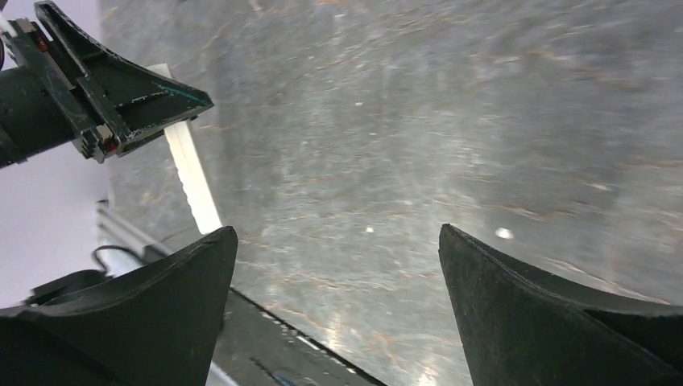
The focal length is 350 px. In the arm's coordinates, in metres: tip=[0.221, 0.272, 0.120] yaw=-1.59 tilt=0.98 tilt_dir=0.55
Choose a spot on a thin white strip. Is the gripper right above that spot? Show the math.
Thin white strip: at (179, 134)
Where the gripper would land: (439, 204)
Gap right in the image ≈ -0.191 m
Gap up in the image ≈ 0.051 m
Image right, in the arm's axes = (cos(yaw), sin(yaw)) = (cos(-1.59), sin(-1.59)) = (-0.019, -1.000)
Image up, in the arm's axes = (-sin(yaw), cos(yaw)) = (1.000, -0.019)
Move = gap right × image right + gap up × image up = -0.191 × (-0.019, -1.000) + 0.051 × (1.000, -0.019) = (0.055, 0.190) m
Goal = tip + move = (0.221, 0.272) + (0.055, 0.190) = (0.276, 0.462) m
Distance to move = √(0.055² + 0.190²) = 0.198 m
Lined up (within 0.02 m)? 0.198 ≥ 0.02, so no
